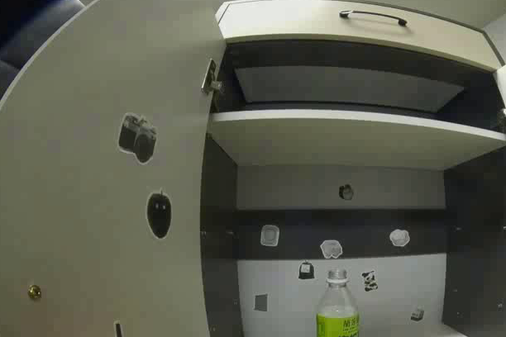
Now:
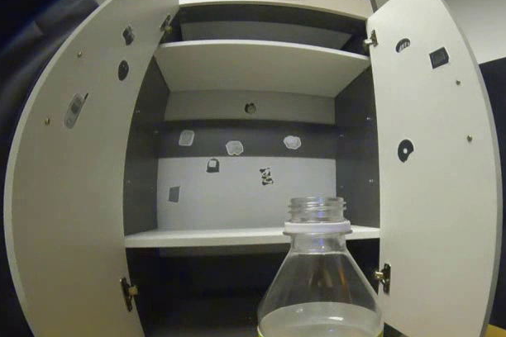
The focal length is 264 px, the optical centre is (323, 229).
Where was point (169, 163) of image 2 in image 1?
[252, 266]
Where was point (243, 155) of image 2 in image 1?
[342, 258]
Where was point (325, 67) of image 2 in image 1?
[444, 142]
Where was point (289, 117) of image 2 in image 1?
[394, 204]
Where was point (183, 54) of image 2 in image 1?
[250, 127]
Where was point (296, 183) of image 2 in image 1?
[403, 288]
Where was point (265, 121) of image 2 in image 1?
[366, 210]
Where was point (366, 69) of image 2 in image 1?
[503, 150]
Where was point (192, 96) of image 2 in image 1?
[268, 175]
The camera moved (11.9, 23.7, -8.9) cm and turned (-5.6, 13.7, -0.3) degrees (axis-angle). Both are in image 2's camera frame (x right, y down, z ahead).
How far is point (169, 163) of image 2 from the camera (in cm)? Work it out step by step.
In image 1: (252, 266)
Lens distortion: too large to triangulate
Estimated depth ≈ 59.4 cm
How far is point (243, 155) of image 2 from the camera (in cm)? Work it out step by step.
In image 1: (342, 258)
Lens distortion: too large to triangulate
Estimated depth ≈ 65.8 cm
